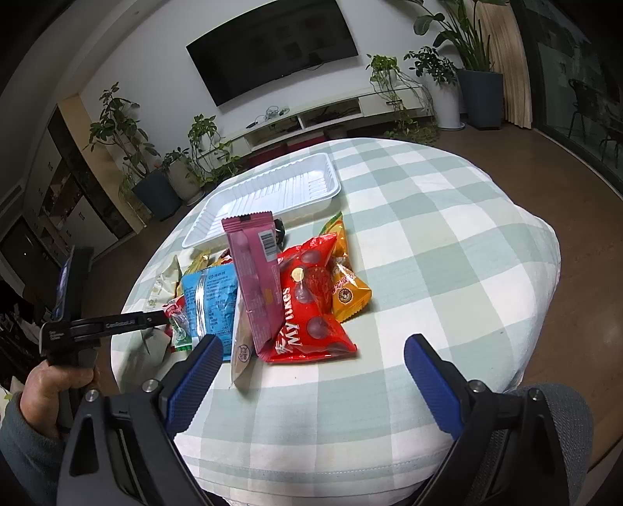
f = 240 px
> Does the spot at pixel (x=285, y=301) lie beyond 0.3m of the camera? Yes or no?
No
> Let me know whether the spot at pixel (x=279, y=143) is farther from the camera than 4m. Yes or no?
No
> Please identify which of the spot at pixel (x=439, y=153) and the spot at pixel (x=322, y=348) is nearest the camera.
The spot at pixel (x=322, y=348)
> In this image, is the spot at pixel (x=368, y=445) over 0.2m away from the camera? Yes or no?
No
